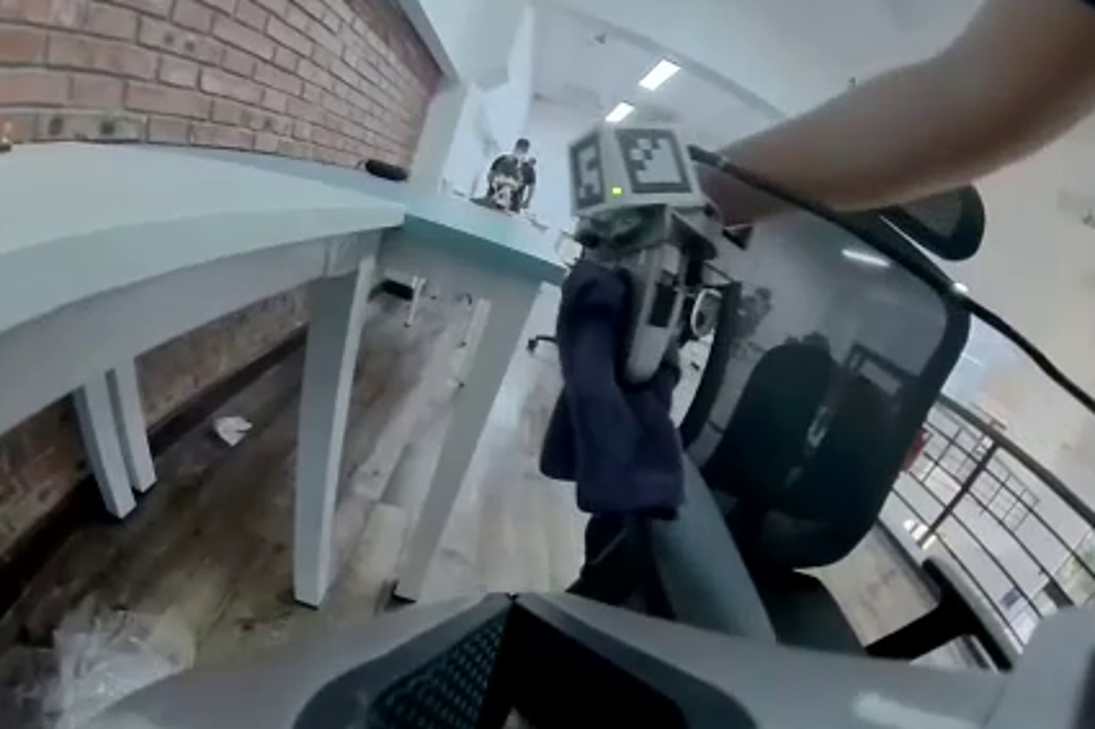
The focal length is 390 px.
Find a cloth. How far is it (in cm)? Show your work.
Pixel: (637, 439)
Endpoints: (562, 388), (673, 388)
Apparent span = 673 - 562 = 111 px
Real span ~ 8.7 cm
Depth = focal length * real span / apparent span = 390 * 8.7 / 111 = 30.6 cm
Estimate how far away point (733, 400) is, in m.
0.49
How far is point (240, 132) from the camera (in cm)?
75.1
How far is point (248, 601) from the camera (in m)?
0.67
